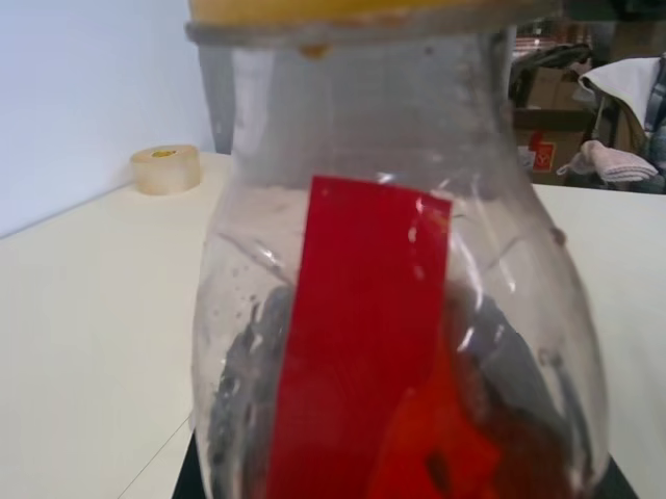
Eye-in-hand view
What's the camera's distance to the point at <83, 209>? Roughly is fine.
594 millimeters

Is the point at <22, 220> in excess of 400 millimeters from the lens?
Yes

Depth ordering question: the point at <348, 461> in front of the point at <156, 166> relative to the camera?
Yes

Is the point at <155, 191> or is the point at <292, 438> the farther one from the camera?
The point at <155, 191>

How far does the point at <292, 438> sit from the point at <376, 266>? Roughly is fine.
28 millimeters

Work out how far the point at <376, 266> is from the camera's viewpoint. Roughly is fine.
66 millimeters

